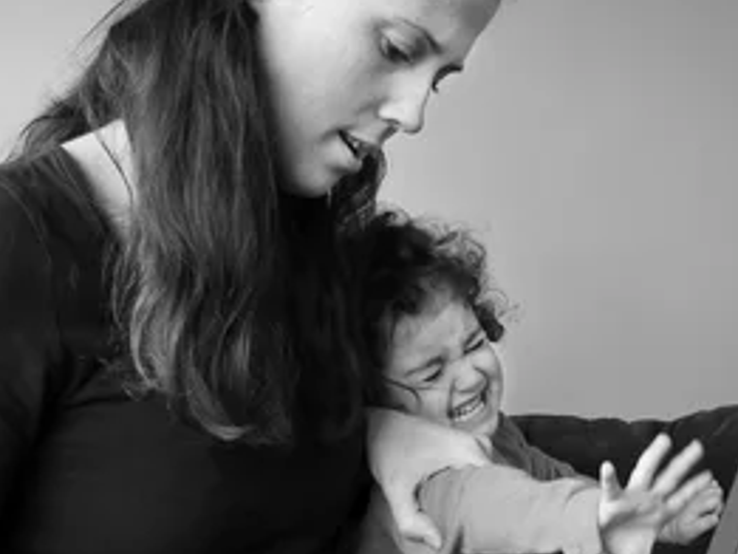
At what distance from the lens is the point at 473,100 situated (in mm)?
2367

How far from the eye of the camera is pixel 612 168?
2.36m

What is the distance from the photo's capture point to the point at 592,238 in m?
2.35

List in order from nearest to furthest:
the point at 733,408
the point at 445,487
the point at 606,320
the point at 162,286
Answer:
1. the point at 162,286
2. the point at 445,487
3. the point at 733,408
4. the point at 606,320

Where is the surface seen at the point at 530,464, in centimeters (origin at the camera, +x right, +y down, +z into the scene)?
(18, 21, 175)

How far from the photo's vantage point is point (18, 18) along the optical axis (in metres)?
2.45

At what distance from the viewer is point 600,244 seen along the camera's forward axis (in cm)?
235

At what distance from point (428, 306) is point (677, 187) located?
0.89m

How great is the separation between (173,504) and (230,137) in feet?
0.91

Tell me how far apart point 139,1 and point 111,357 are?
0.30m

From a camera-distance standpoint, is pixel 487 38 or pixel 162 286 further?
pixel 487 38

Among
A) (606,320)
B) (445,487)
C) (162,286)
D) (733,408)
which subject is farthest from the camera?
(606,320)

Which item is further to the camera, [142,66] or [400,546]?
[400,546]

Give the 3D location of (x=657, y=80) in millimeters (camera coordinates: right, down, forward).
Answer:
(422, -287, 2365)

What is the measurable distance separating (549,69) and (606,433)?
654 mm

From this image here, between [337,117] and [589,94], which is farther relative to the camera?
[589,94]

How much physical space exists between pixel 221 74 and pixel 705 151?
1.27 m

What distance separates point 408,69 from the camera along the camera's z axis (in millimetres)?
1274

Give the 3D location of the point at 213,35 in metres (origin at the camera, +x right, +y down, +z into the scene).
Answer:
(-0.12, -0.18, 1.25)

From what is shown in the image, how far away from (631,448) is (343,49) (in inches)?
33.3

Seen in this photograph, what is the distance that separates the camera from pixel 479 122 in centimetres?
237

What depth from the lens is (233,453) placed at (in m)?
1.23

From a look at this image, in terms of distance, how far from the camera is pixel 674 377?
233 centimetres
